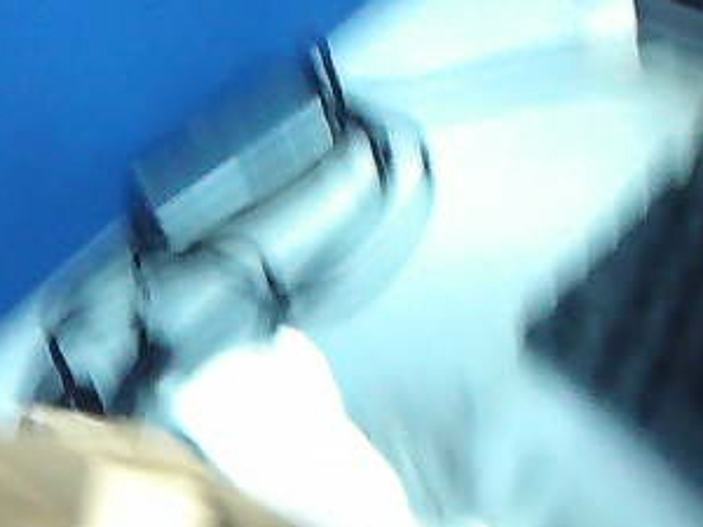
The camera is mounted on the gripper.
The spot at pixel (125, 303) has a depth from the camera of 54.6 centimetres.
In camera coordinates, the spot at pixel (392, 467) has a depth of 45.3 centimetres.
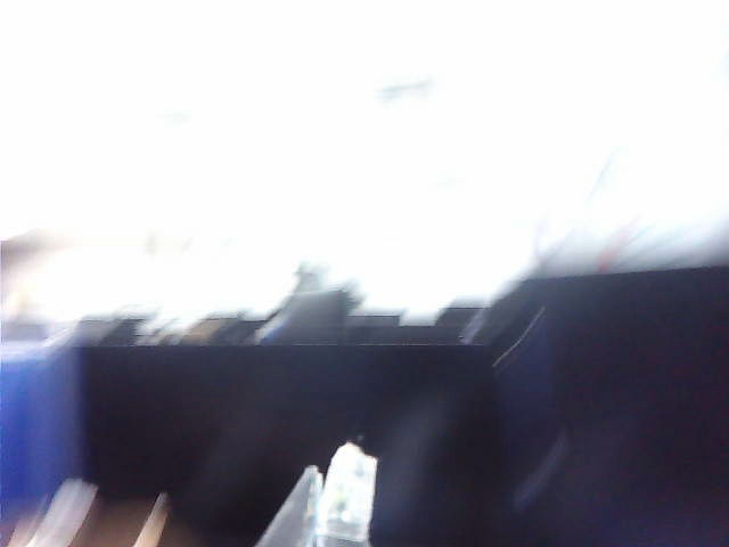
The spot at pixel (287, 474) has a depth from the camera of 69.9 centimetres.
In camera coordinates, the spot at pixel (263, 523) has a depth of 69.9 centimetres.
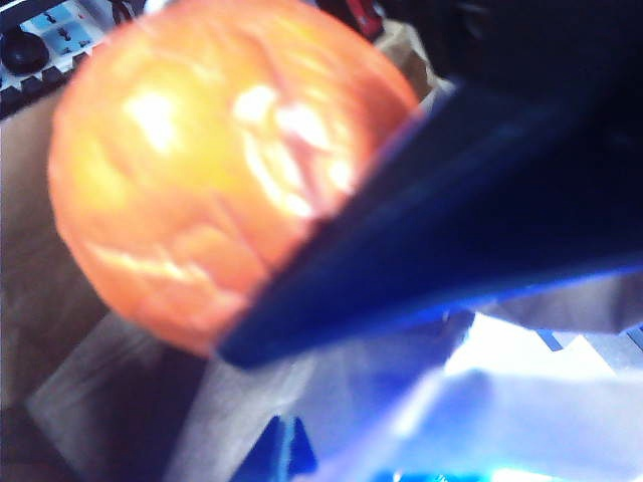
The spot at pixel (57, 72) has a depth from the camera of 41.6 centimetres.
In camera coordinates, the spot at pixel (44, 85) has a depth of 40.7 centimetres.
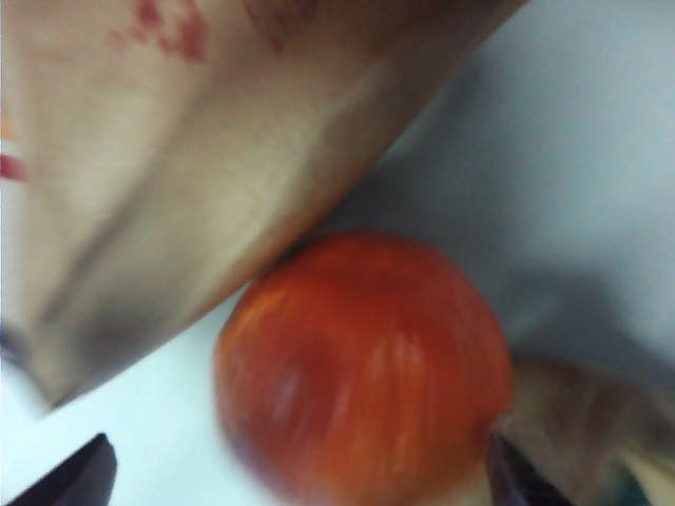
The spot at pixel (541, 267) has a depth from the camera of 15.7 centimetres.
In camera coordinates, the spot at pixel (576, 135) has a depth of 15.5 centimetres.
